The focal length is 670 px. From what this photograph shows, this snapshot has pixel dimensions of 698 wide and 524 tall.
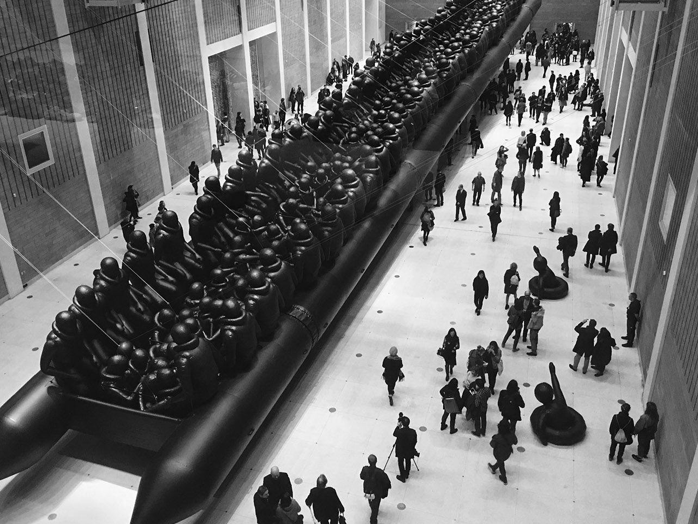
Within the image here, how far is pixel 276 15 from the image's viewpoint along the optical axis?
2394 centimetres

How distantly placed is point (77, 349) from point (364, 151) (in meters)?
7.33

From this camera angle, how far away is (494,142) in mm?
20523

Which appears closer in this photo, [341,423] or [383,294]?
[341,423]

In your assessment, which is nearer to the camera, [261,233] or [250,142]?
[261,233]

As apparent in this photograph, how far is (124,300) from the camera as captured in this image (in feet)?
27.8

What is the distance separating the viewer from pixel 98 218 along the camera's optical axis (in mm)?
14434

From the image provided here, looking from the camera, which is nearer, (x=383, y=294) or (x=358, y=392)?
(x=358, y=392)

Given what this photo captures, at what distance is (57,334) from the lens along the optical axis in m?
7.85

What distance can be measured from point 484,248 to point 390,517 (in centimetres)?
751

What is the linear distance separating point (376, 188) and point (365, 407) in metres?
5.01

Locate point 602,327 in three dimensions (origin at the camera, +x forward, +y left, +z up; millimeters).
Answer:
(11121, -4172, -1070)

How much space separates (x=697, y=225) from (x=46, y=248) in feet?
34.8

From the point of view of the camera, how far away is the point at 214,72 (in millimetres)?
20531

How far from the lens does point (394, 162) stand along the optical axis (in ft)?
47.0

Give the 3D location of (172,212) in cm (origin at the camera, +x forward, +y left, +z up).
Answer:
(948, 250, 69)

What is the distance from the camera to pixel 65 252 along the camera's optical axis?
1225 centimetres

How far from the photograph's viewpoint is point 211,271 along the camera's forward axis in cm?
961

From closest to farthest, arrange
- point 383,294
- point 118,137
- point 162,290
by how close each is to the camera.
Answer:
point 162,290
point 383,294
point 118,137

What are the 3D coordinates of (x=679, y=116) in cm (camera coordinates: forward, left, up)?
(955, -467, 206)

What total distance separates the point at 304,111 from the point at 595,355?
18609mm

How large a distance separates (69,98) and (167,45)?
8.23 m

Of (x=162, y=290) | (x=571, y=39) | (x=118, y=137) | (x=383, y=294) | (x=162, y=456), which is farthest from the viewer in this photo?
(x=571, y=39)
